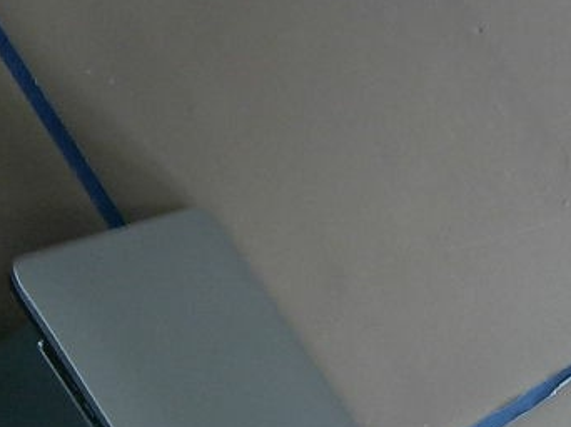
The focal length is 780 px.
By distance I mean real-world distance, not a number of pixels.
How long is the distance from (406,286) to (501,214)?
0.227 feet

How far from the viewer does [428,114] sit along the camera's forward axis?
0.444 m

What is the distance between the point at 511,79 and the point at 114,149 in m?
0.236

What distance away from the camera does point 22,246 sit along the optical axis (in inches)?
18.75

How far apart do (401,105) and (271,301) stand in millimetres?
137

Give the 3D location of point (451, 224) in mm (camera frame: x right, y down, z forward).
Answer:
(96, 6, 446)

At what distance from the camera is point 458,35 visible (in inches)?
17.33

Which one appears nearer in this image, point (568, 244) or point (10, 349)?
point (568, 244)

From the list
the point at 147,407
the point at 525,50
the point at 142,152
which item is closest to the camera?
the point at 147,407

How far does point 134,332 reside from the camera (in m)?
0.300

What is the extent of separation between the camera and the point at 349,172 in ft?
1.481

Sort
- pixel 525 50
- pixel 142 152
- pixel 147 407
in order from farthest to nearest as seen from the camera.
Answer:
pixel 142 152 → pixel 525 50 → pixel 147 407

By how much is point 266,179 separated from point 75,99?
12.2 centimetres

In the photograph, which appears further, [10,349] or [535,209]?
[10,349]

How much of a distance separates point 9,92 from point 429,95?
24.8 centimetres

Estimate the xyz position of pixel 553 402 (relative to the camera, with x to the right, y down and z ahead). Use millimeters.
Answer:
(154, 109, 444)

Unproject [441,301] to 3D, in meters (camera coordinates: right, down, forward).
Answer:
(0.091, 0.051, 0.449)

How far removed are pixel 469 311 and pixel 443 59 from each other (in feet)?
0.484

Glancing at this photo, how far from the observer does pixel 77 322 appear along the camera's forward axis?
27.0cm

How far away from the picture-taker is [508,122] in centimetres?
43.9

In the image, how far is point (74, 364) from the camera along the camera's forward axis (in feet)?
0.832

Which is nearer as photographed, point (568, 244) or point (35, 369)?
point (568, 244)

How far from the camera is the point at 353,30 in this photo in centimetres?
44.7
